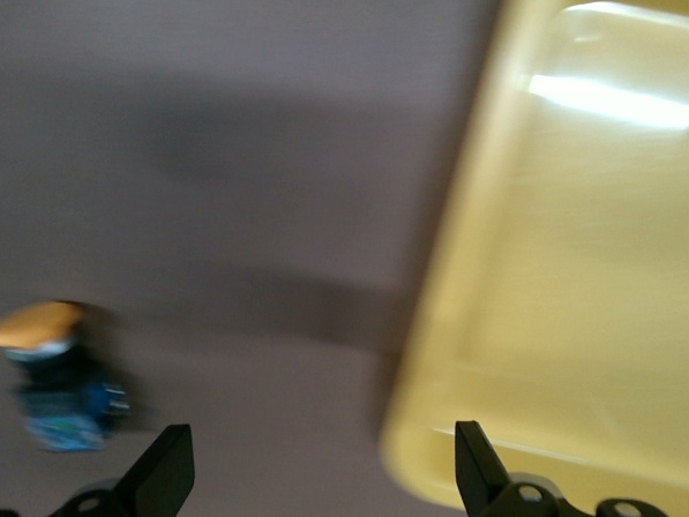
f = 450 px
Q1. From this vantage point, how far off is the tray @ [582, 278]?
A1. Roughly 211 mm

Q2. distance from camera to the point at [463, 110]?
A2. Roughly 193 mm

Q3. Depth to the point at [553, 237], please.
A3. Roughly 206 mm

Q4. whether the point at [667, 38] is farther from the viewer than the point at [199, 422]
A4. No

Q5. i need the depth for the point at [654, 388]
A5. Roughly 225 mm

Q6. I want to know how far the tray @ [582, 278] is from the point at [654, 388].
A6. Roughly 75 mm

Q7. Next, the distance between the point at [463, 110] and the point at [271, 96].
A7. Roughly 85 mm

